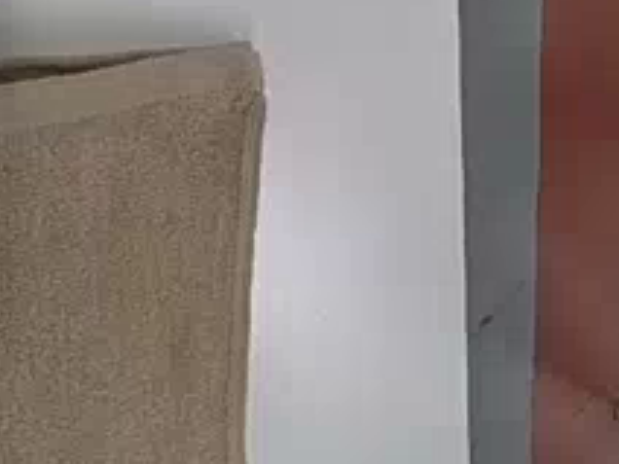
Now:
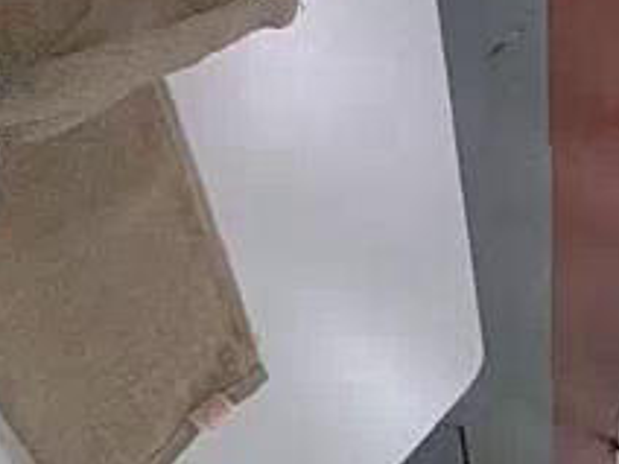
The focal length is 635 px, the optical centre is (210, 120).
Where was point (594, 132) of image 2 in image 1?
[575, 408]
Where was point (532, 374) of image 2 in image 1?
out of view
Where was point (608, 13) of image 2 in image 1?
[594, 289]
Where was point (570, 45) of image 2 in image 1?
[556, 319]
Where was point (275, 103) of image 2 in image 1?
out of view
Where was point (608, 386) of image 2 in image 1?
out of view
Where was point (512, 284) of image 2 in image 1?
out of view
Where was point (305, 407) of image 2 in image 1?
out of view
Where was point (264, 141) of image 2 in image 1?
out of view
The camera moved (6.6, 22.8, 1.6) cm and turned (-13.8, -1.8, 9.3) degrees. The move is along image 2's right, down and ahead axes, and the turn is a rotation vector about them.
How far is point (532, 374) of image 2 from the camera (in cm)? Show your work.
Same point in image 1: out of view, so can't triangulate
Depth ≈ 308.6 cm
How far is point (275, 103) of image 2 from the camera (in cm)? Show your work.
Same point in image 1: out of view, so can't triangulate
Depth ≈ 42.6 cm
